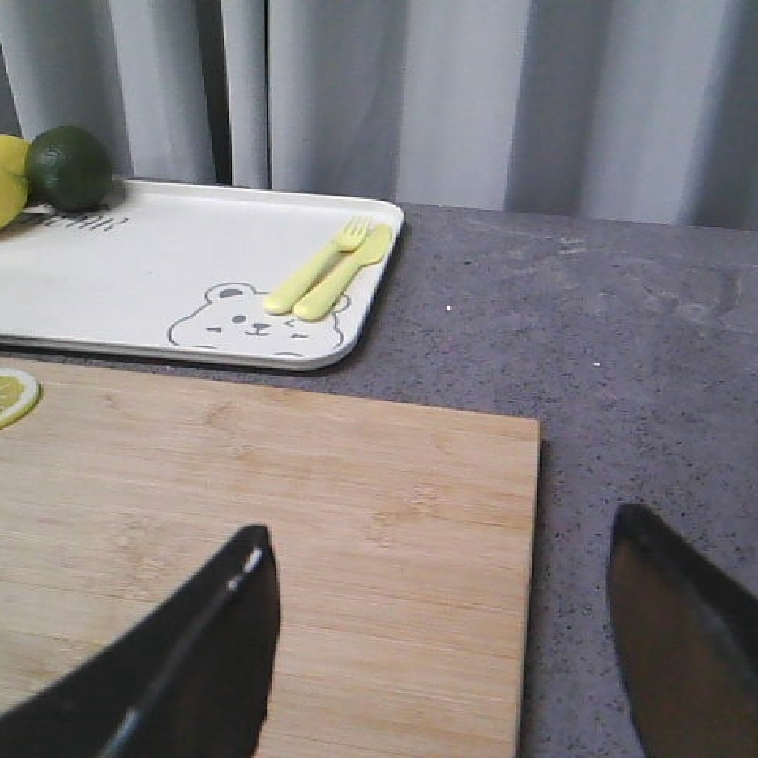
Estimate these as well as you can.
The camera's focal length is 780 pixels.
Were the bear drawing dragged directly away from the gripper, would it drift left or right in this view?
left

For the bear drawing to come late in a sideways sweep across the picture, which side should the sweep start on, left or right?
right

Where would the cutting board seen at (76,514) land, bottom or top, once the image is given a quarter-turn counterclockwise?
bottom

